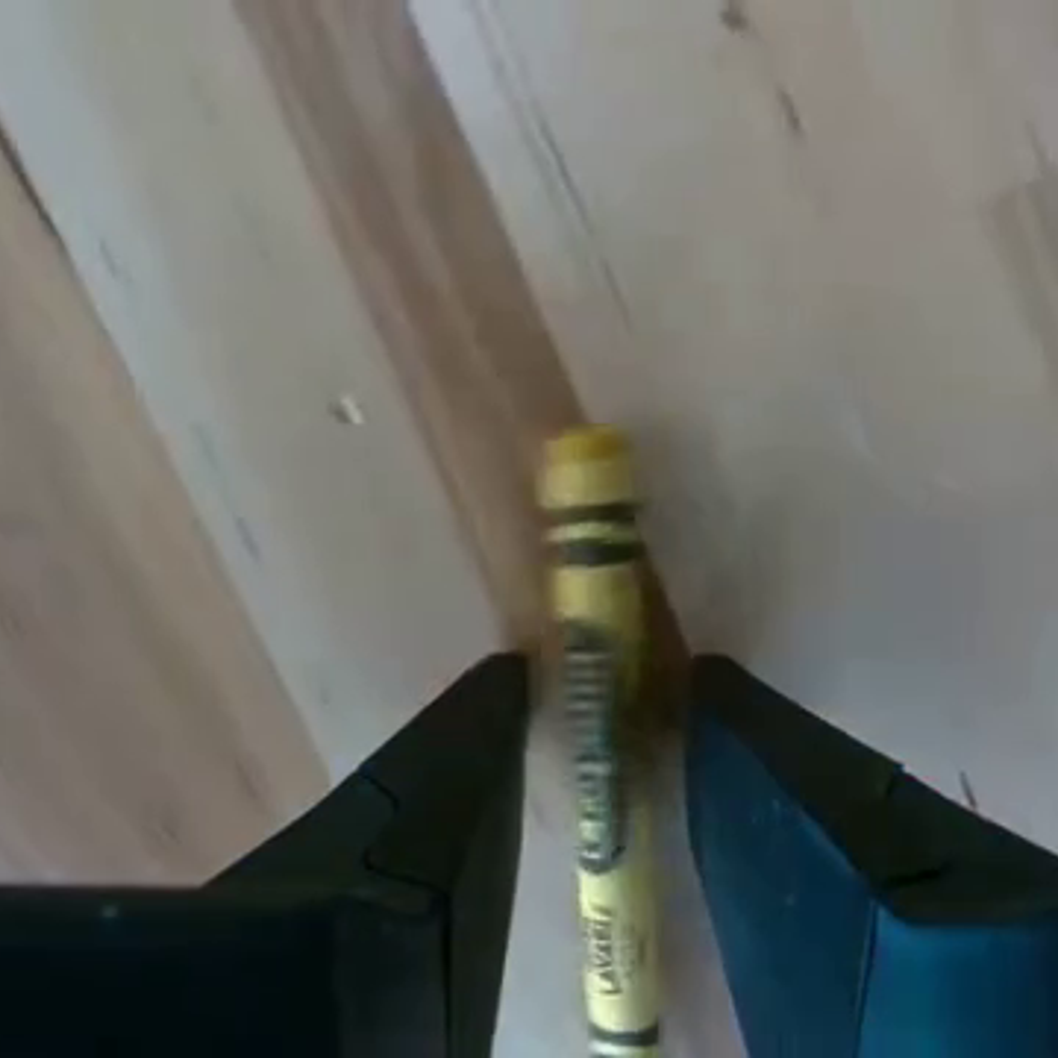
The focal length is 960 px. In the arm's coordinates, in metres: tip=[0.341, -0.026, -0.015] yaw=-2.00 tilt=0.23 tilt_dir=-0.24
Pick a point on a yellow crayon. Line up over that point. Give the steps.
Yellow crayon: at (592, 747)
Going straight down, the gripper lands at: (611, 702)
Error right in the image ≈ -0.002 m
Error up in the image ≈ -0.002 m
Image right, in the arm's axes = (cos(yaw), sin(yaw)) = (cos(-2.00), sin(-2.00)) = (-0.416, -0.909)
Image up, in the arm's axes = (-sin(yaw), cos(yaw)) = (0.909, -0.416)
Move = error right * image right + error up * image up = -0.002 * (-0.416, -0.909) + (-0.002) * (0.909, -0.416) = (-0.001, 0.003) m
Goal = tip + move = (0.341, -0.026) + (-0.001, 0.003) = (0.340, -0.023) m
Distance to move = sqrt((-0.001)^2 + 0.003^2) = 0.003 m
Lined up already (within 0.02 m)? 0.003 < 0.02, so yes
